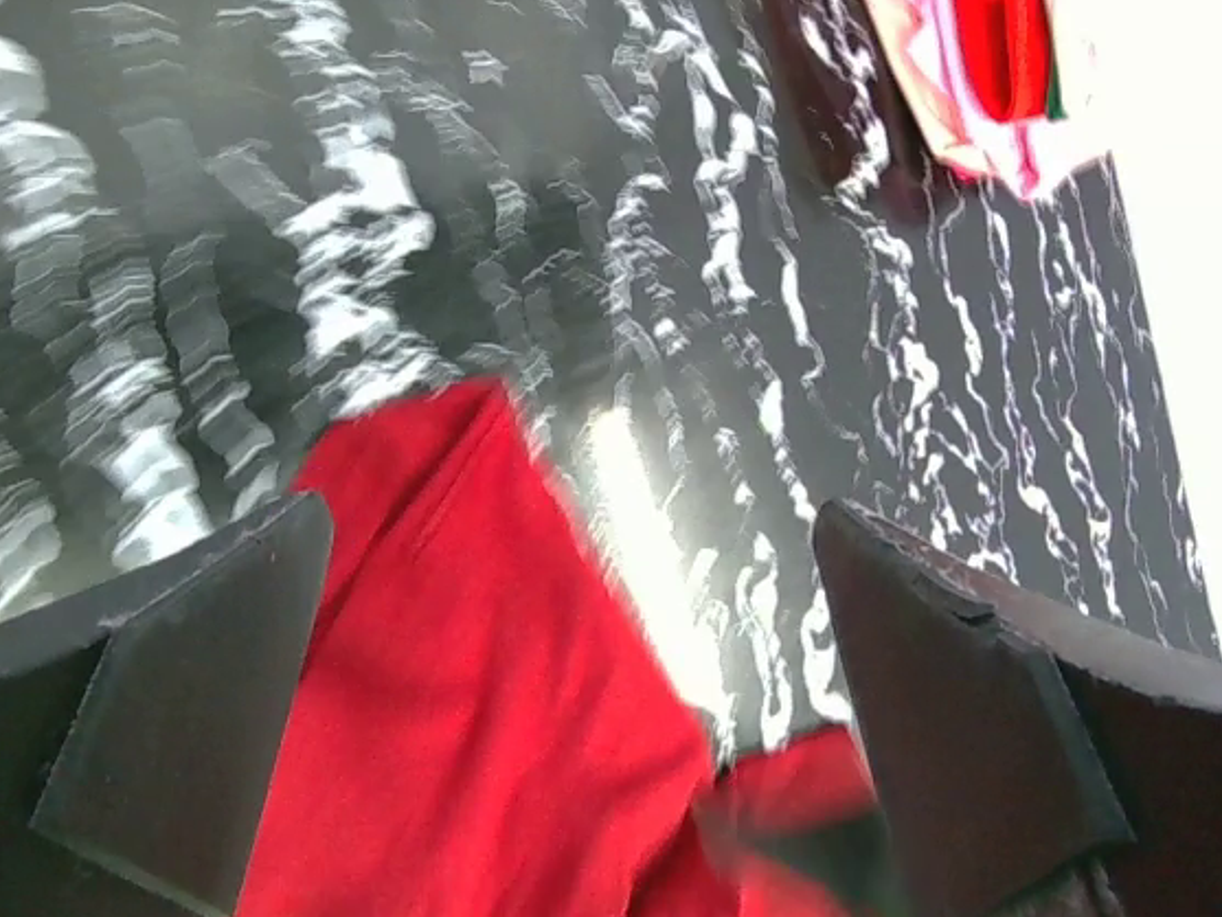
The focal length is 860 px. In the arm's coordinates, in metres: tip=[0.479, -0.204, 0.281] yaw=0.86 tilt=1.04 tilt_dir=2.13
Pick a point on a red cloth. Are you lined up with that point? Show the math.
Red cloth: pixel (494, 762)
Spot straight below the gripper: (310, 501)
Offset right in the picture ≈ 0.089 m
Offset up in the picture ≈ -0.124 m
Picture right, in the arm's axes = (cos(yaw), sin(yaw)) = (cos(0.86), sin(0.86)) = (0.652, 0.758)
Picture up, in the arm's axes = (-sin(yaw), cos(yaw)) = (-0.758, 0.652)
Move = offset right * picture right + offset up * picture up = 0.089 * (0.652, 0.758) + (-0.124) * (-0.758, 0.652) = (0.152, -0.013) m
New position = tip + move = (0.479, -0.204) + (0.152, -0.013) = (0.631, -0.217) m
Length of the move = sqrt(0.152^2 + (-0.013)^2) = 0.153 m
Lined up (within 0.02 m)? 0.153 >= 0.02, so no
